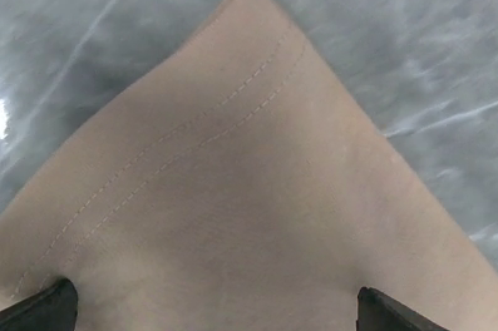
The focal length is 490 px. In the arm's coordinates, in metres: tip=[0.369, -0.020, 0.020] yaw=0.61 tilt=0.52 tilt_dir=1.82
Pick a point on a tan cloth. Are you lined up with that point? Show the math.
Tan cloth: pixel (220, 212)
Spot straight below the gripper: (210, 283)
Offset right in the picture ~ 0.003 m
Offset up in the picture ~ 0.024 m
Picture right, in the arm's axes = (cos(yaw), sin(yaw)) = (cos(0.61), sin(0.61)) = (0.820, 0.573)
Picture up, in the arm's axes = (-sin(yaw), cos(yaw)) = (-0.573, 0.820)
Move = offset right * picture right + offset up * picture up = 0.003 * (0.820, 0.573) + 0.024 * (-0.573, 0.820) = (-0.011, 0.021) m
New position = tip + move = (0.369, -0.020) + (-0.011, 0.021) = (0.358, 0.001) m
Length of the move = sqrt((-0.011)**2 + 0.021**2) = 0.024 m
Lined up (within 0.02 m)? 0.024 >= 0.02, so no
